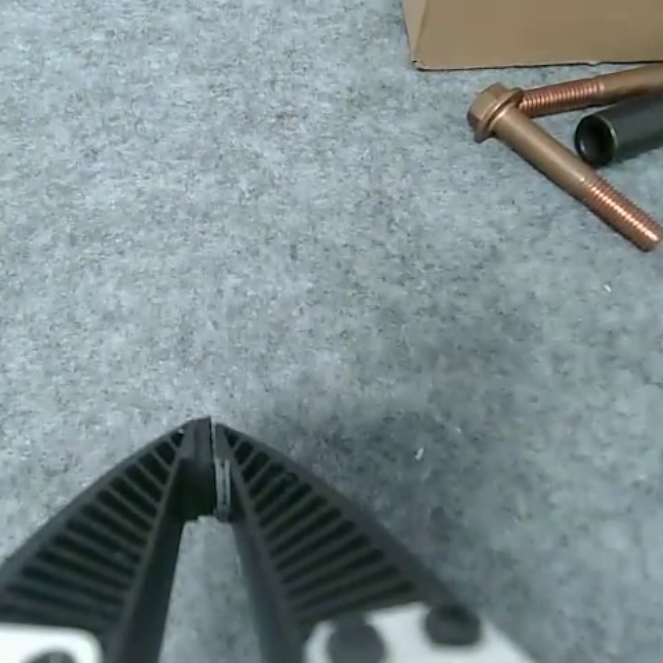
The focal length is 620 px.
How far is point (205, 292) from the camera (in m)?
0.198
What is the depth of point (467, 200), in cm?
21.0
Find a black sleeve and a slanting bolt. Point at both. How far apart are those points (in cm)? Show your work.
Black sleeve: at (633, 127), depth ≈ 20.2 cm
Slanting bolt: at (564, 166), depth ≈ 20.4 cm
Difference in the image plane ≈ 2.5 cm
Depth difference = 20.4 - 20.2 = 0.2 cm
Straight-line distance = sqrt(difference in the image plane^2 + depth difference^2) = sqrt(2.5^2 + 0.2^2) = 2.5 cm
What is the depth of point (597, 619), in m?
0.151
